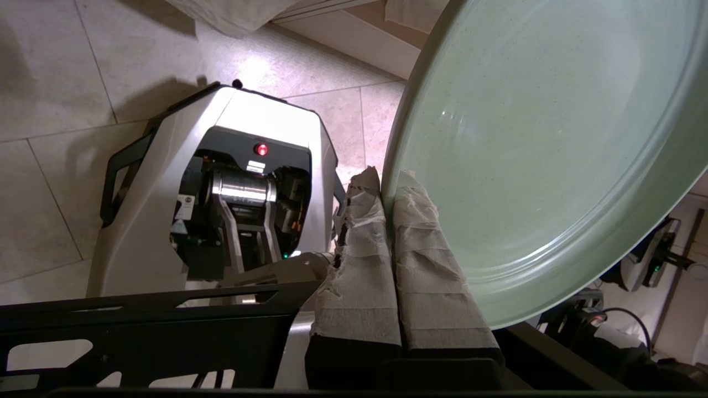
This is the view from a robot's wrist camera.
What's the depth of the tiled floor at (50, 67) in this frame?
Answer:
Somewhere near 76.2 cm.
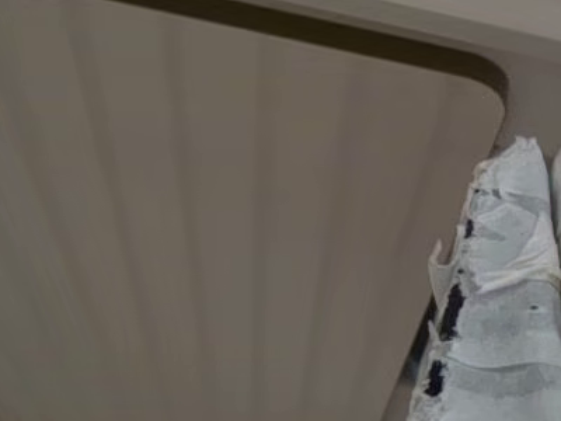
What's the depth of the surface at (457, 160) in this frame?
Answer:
Somewhere near 46.6 cm.
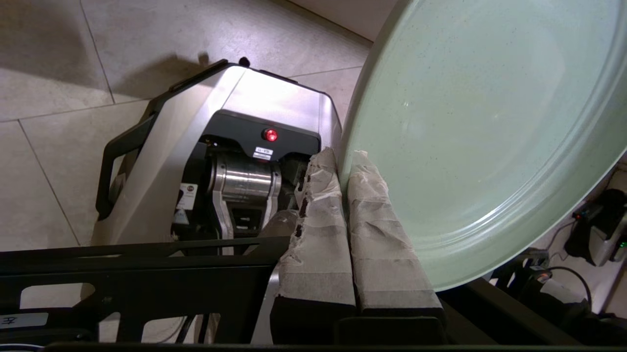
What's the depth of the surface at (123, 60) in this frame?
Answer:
Somewhere near 69.4 cm.
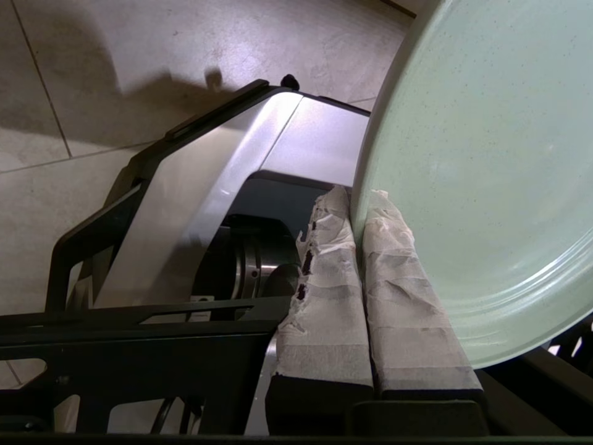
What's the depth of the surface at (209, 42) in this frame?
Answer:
Somewhere near 59.6 cm.
